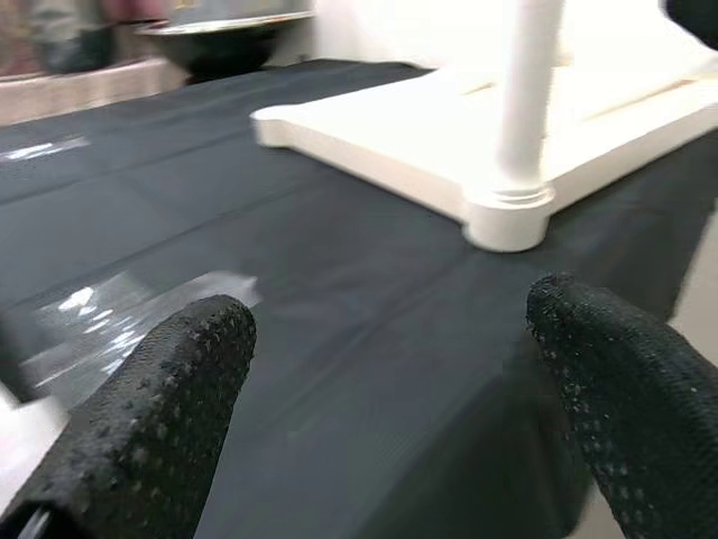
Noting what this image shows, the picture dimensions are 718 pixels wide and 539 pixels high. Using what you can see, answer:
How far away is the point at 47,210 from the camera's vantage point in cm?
40.9

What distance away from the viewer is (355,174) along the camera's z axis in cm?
44.9

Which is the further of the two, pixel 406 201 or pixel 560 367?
pixel 406 201

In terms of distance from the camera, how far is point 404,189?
397 mm

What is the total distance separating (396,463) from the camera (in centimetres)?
17.8

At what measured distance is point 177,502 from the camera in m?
0.065

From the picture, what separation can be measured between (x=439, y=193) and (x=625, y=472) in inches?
12.12

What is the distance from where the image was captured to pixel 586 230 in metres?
0.328

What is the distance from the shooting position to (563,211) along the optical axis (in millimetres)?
353

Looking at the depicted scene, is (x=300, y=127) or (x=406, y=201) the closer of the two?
(x=406, y=201)

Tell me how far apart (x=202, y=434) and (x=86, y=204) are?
1.364 ft

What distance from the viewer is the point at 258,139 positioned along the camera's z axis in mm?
546

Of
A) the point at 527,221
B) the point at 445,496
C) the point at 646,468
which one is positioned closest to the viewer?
the point at 646,468

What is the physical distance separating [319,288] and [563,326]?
20.7 centimetres

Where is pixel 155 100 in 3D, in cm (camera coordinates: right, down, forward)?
(-34.6, -28.2, 76.5)

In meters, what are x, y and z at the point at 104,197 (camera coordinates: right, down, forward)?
(-0.239, -0.067, 0.426)

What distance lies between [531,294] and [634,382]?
0.113ft

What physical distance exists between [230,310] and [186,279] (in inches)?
8.92

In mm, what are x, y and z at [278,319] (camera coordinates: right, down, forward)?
(-47, 28, 259)

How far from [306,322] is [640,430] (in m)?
0.201

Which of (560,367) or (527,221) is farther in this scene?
(527,221)

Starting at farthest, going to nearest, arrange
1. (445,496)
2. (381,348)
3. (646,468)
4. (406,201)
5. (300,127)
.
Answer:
(300,127), (406,201), (381,348), (445,496), (646,468)

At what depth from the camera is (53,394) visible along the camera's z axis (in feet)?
0.722
